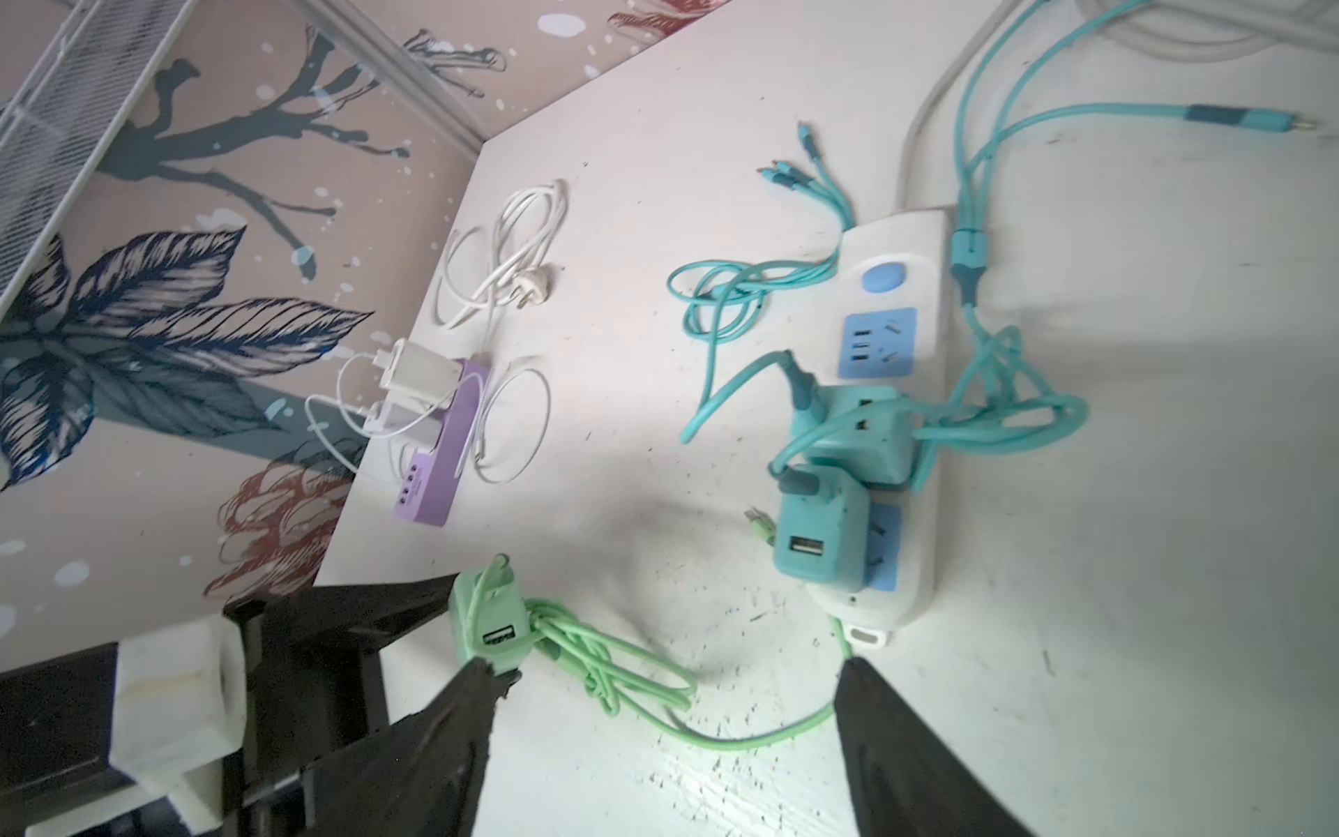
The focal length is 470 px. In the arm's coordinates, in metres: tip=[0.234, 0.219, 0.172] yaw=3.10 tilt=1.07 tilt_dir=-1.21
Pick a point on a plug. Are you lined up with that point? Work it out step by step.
Plug: at (825, 521)
Spot straight below the gripper: (872, 671)
Error right in the picture ≈ 0.011 m, after correcting for the viewing angle (in raw pixels, the point is left of the landing spot)
Error up in the picture ≈ 0.047 m
Picture right, in the arm's axes = (cos(yaw), sin(yaw)) = (cos(3.10), sin(3.10)) = (-0.999, 0.042)
Picture up, in the arm's axes = (-sin(yaw), cos(yaw)) = (-0.042, -0.999)
Move = error right · picture right + error up · picture up = 0.011 · (-0.999, 0.042) + 0.047 · (-0.042, -0.999) = (-0.013, -0.046) m
Goal = tip + move = (0.234, 0.219) + (-0.013, -0.046) = (0.221, 0.173) m
Distance to move = √((-0.013)² + (-0.046)²) = 0.048 m
Lined up (within 0.02 m)? 0.048 ≥ 0.02, so no
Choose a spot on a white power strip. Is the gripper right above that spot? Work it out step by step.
White power strip: at (904, 239)
Spot straight below the gripper: (872, 671)
Error right in the picture ≈ 0.061 m
Error up in the picture ≈ 0.181 m
Picture right, in the arm's axes = (cos(yaw), sin(yaw)) = (cos(3.10), sin(3.10)) = (-0.999, 0.042)
Picture up, in the arm's axes = (-sin(yaw), cos(yaw)) = (-0.042, -0.999)
Move = error right · picture right + error up · picture up = 0.061 · (-0.999, 0.042) + 0.181 · (-0.042, -0.999) = (-0.069, -0.178) m
Goal = tip + move = (0.234, 0.219) + (-0.069, -0.178) = (0.165, 0.041) m
Distance to move = √((-0.069)² + (-0.178)²) = 0.191 m
Lined up (within 0.02 m)? 0.191 ≥ 0.02, so no
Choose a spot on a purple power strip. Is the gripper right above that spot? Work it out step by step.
Purple power strip: at (429, 486)
Spot straight below the gripper: (872, 671)
Error right in the picture ≈ -0.372 m
Error up in the picture ≈ 0.150 m
Picture right, in the arm's axes = (cos(yaw), sin(yaw)) = (cos(3.10), sin(3.10)) = (-0.999, 0.042)
Picture up, in the arm's axes = (-sin(yaw), cos(yaw)) = (-0.042, -0.999)
Move = error right · picture right + error up · picture up = -0.372 · (-0.999, 0.042) + 0.150 · (-0.042, -0.999) = (0.365, -0.165) m
Goal = tip + move = (0.234, 0.219) + (0.365, -0.165) = (0.599, 0.054) m
Distance to move = √(0.365² + (-0.165)²) = 0.401 m
Lined up (within 0.02 m)? 0.401 ≥ 0.02, so no
